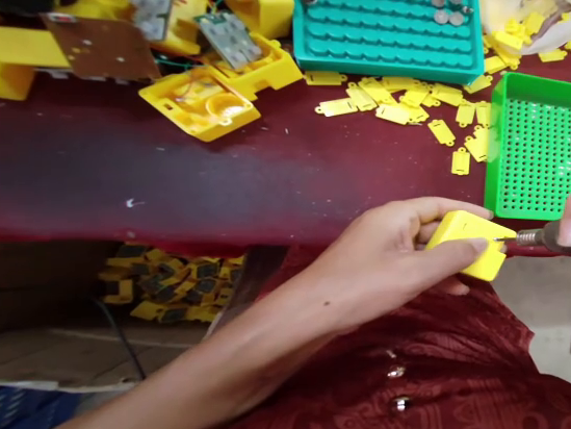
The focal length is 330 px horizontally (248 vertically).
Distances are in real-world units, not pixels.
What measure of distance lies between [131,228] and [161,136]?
3.17 inches

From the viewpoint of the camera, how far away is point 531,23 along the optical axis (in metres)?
0.228

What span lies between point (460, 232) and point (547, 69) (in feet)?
0.762

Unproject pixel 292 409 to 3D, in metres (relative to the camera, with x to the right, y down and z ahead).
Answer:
(0.004, 0.116, 0.173)

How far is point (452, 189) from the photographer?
23.9cm

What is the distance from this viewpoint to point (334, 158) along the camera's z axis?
26.1 centimetres

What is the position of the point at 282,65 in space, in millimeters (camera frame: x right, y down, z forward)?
(-2, -126, 239)

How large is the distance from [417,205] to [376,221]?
0.029 meters

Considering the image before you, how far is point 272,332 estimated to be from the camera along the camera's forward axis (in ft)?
0.525

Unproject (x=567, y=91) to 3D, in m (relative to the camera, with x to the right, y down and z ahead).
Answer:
(0.194, -0.125, 0.188)

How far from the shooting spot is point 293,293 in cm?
16.3

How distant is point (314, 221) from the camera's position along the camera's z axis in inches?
10.20

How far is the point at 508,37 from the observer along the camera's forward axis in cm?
22.0

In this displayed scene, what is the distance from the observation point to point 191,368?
17.5 centimetres

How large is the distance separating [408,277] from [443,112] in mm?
188

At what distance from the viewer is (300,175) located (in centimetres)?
26.4

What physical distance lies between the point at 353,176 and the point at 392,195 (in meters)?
0.034
